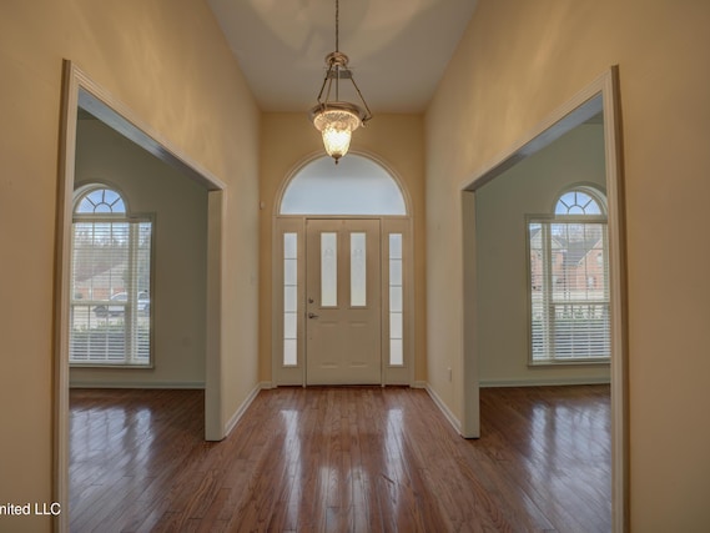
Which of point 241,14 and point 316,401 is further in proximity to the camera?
point 316,401

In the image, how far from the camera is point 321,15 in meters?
2.86

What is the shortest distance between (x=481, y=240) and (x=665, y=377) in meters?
3.50

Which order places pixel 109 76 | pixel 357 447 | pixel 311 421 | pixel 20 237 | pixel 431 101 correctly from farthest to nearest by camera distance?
pixel 431 101 > pixel 311 421 > pixel 357 447 > pixel 109 76 > pixel 20 237

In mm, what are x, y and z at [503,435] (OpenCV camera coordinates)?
(1248, 1419, 3098)

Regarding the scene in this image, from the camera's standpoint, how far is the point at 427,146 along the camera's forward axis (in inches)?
174

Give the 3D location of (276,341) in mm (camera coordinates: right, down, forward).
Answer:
(-951, 906, 4425)

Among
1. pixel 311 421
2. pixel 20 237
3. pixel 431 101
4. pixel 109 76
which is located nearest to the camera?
pixel 20 237

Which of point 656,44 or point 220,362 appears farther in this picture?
point 220,362

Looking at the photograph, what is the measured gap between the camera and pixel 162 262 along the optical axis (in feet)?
14.6

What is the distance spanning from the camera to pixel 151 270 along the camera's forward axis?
14.6ft

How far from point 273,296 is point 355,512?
109 inches

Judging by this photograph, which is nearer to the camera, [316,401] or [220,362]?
[220,362]

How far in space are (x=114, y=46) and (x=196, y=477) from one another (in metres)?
2.49

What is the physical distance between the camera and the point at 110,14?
1.63 metres

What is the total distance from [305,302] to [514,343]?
2640 mm

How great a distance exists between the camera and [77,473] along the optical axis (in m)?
2.45

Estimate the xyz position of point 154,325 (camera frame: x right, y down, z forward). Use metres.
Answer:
(-2.44, 0.71, 4.44)

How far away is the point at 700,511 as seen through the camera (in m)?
1.12

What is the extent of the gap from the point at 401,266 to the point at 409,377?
4.45ft

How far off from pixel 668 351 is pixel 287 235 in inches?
152

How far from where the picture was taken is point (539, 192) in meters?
4.65

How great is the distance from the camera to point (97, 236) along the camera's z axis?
14.6 ft
